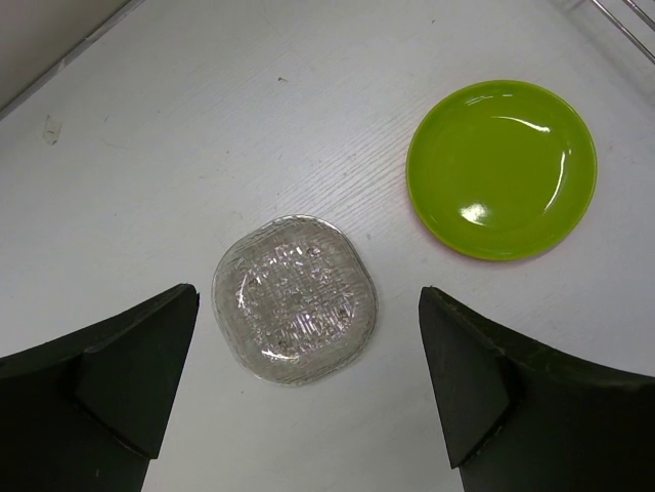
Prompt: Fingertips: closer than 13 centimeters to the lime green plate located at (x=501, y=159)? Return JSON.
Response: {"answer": false}

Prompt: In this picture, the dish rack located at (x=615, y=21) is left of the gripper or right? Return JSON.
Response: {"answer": "right"}

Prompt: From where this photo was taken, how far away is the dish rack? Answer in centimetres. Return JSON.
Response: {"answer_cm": 33.5}

